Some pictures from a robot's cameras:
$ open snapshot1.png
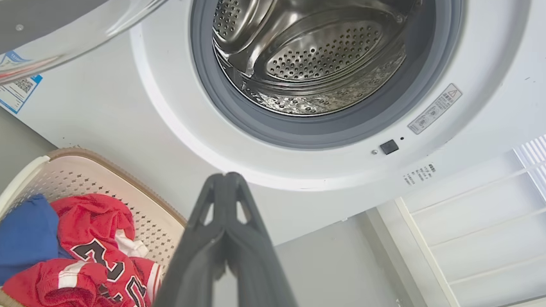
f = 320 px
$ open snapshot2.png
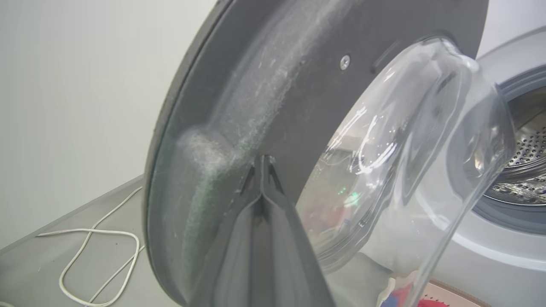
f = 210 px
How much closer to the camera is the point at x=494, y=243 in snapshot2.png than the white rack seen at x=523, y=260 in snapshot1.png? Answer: 115cm.
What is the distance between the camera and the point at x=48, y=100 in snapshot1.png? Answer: 46cm.
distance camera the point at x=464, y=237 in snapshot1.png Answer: 174cm.
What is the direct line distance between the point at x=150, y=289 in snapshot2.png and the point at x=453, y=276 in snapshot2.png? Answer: 79cm.
